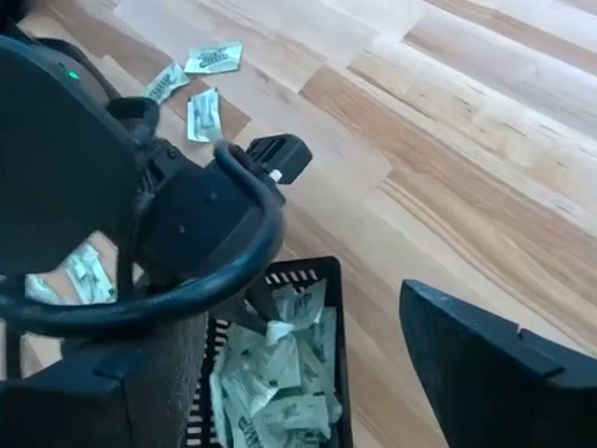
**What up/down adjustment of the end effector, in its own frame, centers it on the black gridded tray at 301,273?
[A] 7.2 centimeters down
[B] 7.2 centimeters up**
A

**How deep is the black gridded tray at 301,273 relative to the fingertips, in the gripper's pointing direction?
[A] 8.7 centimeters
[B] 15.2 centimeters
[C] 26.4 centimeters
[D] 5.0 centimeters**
B

